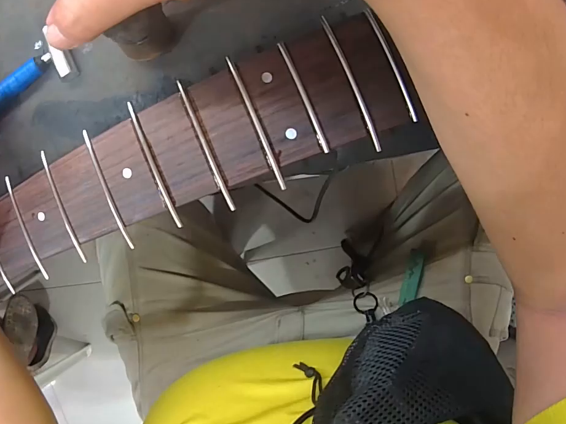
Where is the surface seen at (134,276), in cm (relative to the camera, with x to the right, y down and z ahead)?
(-17.4, 7.7, 42.0)

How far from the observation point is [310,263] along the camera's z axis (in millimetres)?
986

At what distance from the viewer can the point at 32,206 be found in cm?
18.7

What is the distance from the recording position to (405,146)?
0.620 ft

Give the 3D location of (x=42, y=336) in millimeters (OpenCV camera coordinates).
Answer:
(-738, 396, 964)

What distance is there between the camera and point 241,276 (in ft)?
1.534

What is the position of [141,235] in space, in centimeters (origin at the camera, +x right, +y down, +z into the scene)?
(-16.9, 2.8, 43.1)

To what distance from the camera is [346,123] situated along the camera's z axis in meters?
0.175

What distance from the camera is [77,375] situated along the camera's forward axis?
994 millimetres

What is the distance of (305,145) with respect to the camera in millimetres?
177

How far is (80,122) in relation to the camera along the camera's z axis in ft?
0.653

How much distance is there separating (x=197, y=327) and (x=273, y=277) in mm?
568

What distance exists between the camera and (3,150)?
20.2 cm
